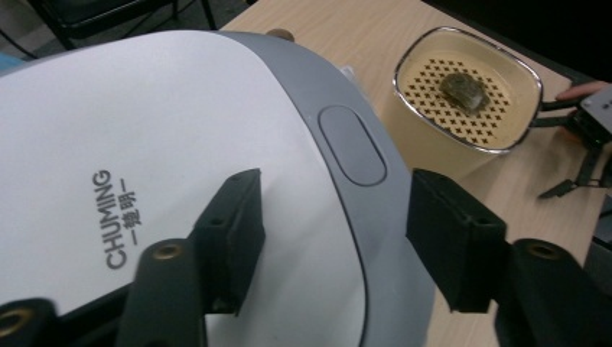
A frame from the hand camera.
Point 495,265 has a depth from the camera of 0.070 meters.
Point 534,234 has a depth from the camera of 0.391 meters.
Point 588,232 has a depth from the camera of 0.400 meters.
